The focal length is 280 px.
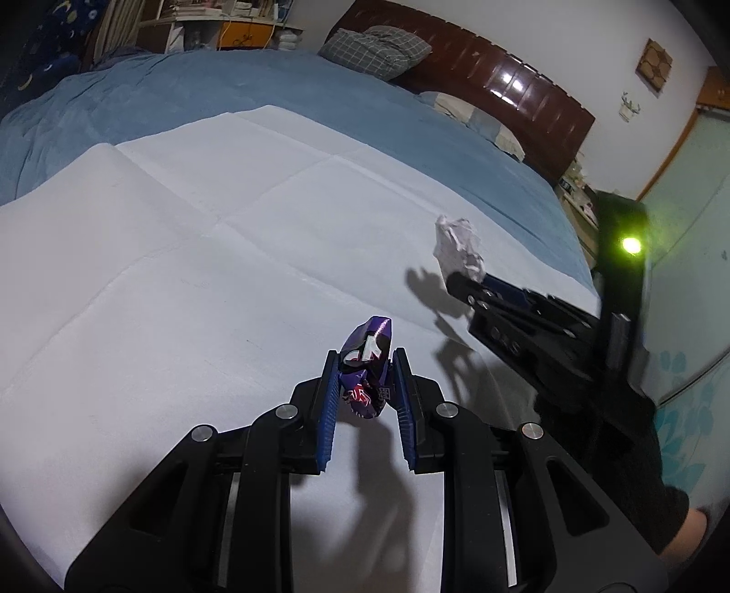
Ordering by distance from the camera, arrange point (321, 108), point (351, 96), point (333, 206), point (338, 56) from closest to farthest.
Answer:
point (333, 206) < point (321, 108) < point (351, 96) < point (338, 56)

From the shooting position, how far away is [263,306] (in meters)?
0.169

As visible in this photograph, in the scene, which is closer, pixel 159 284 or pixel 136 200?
pixel 159 284

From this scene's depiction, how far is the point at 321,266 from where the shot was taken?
0.714 feet

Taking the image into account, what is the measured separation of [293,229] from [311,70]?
111.6cm

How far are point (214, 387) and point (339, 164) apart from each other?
336 millimetres

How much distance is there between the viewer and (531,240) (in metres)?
0.500

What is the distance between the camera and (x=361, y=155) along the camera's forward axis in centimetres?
41.9

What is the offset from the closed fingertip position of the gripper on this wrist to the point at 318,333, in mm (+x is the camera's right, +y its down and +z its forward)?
(-28, -11, 42)

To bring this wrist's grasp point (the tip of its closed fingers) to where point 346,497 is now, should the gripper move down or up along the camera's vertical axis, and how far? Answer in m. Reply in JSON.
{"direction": "down", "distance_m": 0.065}

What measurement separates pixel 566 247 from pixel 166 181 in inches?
33.78

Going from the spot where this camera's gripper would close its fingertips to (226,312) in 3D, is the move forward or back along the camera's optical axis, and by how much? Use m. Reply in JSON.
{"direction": "forward", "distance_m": 0.024}

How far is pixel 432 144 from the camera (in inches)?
26.19

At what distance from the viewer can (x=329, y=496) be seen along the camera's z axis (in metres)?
0.109

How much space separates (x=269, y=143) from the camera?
0.341m

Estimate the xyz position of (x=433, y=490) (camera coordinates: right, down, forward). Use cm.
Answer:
(3.9, 11.0, 12.7)

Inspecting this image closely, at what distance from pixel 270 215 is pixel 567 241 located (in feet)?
2.706

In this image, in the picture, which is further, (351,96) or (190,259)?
(351,96)

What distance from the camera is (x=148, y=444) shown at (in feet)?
0.286

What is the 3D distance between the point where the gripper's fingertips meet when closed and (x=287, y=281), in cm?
9.2

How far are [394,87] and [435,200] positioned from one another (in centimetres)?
139.0

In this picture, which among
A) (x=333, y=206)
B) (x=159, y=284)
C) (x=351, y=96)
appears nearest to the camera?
(x=159, y=284)

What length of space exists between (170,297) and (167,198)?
4.61 inches

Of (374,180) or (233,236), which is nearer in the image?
(233,236)

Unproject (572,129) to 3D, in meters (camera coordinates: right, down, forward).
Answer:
(1.428, -1.127, 1.268)

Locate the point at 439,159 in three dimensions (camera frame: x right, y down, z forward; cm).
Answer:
(17.8, -31.8, 59.1)

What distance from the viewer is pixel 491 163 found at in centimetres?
83.4
